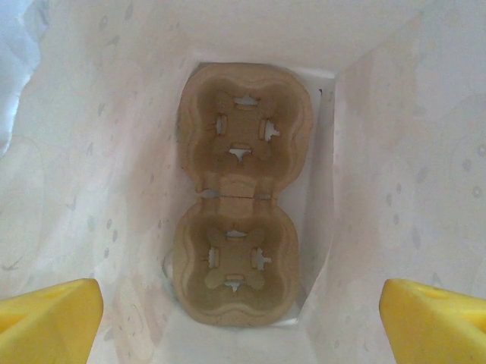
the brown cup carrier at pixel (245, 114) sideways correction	right 0.006 m
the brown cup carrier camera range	0.281 m
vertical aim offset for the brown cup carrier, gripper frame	up 0.007 m
